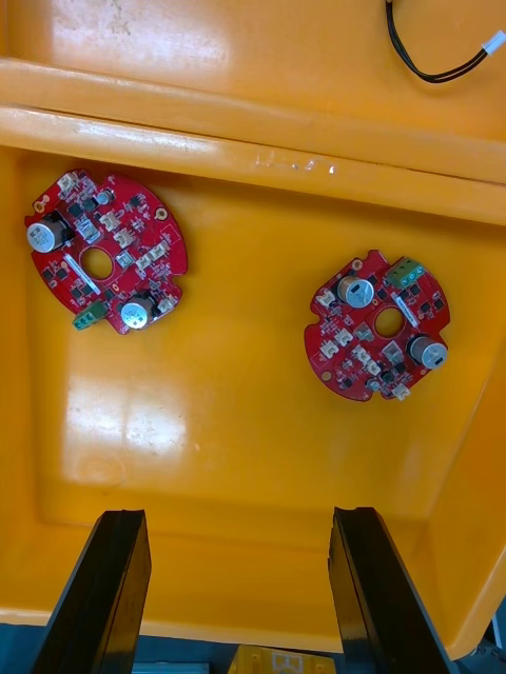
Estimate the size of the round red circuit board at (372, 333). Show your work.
Real span ≈ 9.0 cm
Endpoints: (322, 379), (433, 278)
Span in the image = √((433 − 322)² + (379 − 278)²) = 150 px
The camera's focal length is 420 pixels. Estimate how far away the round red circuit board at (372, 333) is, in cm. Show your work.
Distance = focal length × real span / span in the image = 420 × 9.0 / 150 = 25.2 cm
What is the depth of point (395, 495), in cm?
31.1
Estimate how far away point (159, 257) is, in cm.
22.9
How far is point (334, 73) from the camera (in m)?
0.208
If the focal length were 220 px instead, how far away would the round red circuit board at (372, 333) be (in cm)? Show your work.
Distance = focal length × real span / span in the image = 220 × 9.0 / 150 = 13.2 cm
